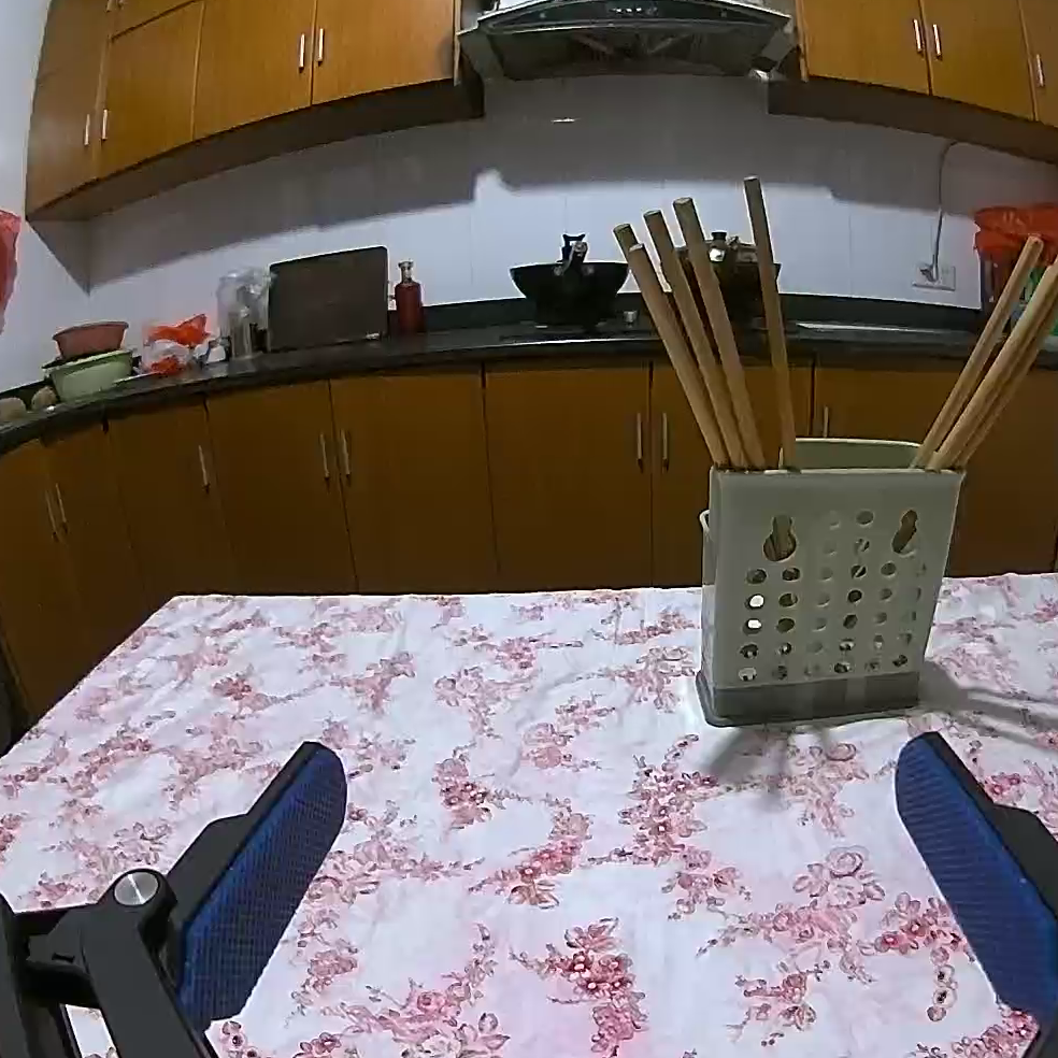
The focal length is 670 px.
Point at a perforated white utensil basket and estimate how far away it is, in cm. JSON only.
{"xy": [817, 633], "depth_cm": 34.1}
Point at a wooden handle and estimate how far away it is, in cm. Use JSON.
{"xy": [691, 230], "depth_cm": 22.5}
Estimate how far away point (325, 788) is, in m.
0.104
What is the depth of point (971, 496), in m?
1.590
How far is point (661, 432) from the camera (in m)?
1.518
